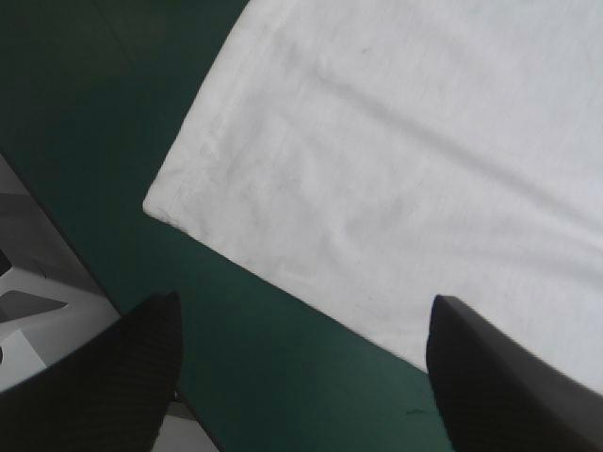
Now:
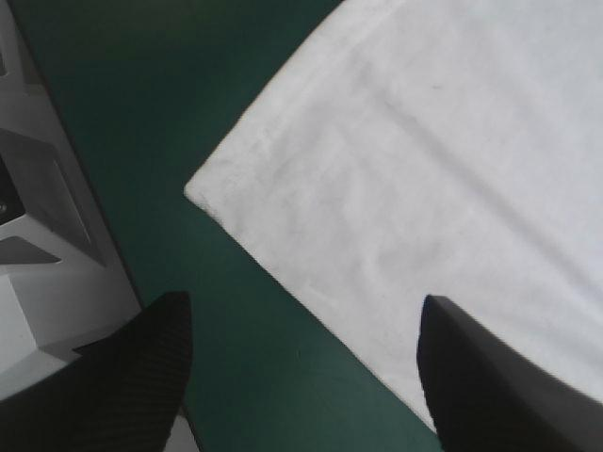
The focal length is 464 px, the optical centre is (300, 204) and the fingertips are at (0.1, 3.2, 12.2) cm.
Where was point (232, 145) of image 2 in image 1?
[179, 153]
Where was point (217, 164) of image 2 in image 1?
[169, 175]
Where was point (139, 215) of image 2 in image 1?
[107, 241]
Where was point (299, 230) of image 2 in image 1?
[263, 219]
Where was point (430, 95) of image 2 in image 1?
[359, 60]
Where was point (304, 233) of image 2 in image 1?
[269, 221]
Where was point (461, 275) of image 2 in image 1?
[429, 224]
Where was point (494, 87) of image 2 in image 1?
[420, 37]
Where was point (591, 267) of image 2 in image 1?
[555, 186]
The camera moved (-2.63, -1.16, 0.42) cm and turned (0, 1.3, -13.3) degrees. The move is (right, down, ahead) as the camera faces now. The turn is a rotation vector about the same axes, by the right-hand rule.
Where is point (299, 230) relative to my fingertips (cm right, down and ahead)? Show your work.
In image 1: (263, 219)
Lens distortion: small
Corrected for the turn = (263, 219) rotated by (0, -1.3, 13.3) degrees = (250, 209)
Parallax in x = 250 − 299 = -49 px
Pixels from centre = 250 − 300 = -50 px
Depth = (focal length × move right − pixels from centre × move ahead) / parallax = (464 × (-2.63) − (-50) × 0.42) / (-49) = (-1220.32 − (-21)) / (-49) = -1199.32 / (-49) = 24.5 cm
Right of the camera = (x − centre x) × depth / focal length = (299 − 300) × 24.5 / 464 = -0.1 cm
Down from the camera = (y − centre y) × depth / focal length = (230 − 204) × 24.5 / 464 = 1.4 cm
From the fingertips = (right, down, depth) − fingertips = (-0.1, 1.4, 24.5) − (0.1, 3.2, 12.2) = (-0.2, -1.8, 12.3) cm
Between the fingers? no
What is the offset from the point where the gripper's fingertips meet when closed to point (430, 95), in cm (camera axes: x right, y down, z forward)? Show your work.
In image 1: (359, 60)
Lens distortion: small
Corrected for the turn = (359, 60) rotated by (0, -1.3, 13.3) degrees = (380, 77)
Parallax in x = 380 − 430 = -50 px
Pixels from centre = 380 − 300 = 80 px
Depth = (focal length × move right − pixels from centre × move ahead) / parallax = (464 × (-2.63) − 80 × 0.42) / (-50) = (-1220.32 − 33.6) / (-50) = -1253.92 / (-50) = 25.1 cm
Right of the camera = (x − centre x) × depth / focal length = (430 − 300) × 25.1 / 464 = 7.0 cm
Down from the camera = (y − centre y) × depth / focal length = (95 − 204) × 25.1 / 464 = -5.9 cm
From the fingertips = (right, down, depth) − fingertips = (7.0, -5.9, 25.1) − (0.1, 3.2, 12.2) = (6.9, -9.1, 12.9) cm
Between the fingers? no
